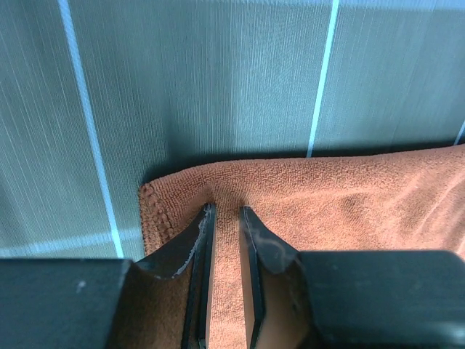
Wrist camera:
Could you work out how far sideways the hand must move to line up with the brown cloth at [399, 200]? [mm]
Estimate: 110 mm right.
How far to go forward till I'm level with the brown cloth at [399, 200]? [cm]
That'd be 2.1 cm.
